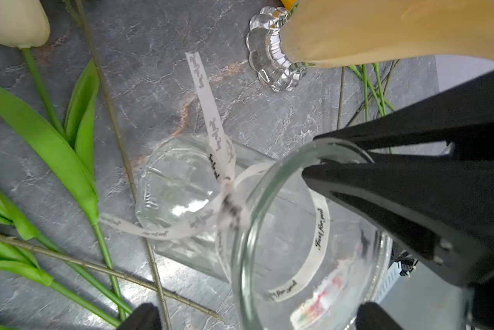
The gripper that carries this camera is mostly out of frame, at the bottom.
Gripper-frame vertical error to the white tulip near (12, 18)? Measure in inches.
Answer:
Go 3.7 in up.
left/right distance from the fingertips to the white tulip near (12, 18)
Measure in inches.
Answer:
I'd say 5.9 in left.
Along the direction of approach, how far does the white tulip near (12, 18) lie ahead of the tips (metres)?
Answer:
Around 0.121 m forward.
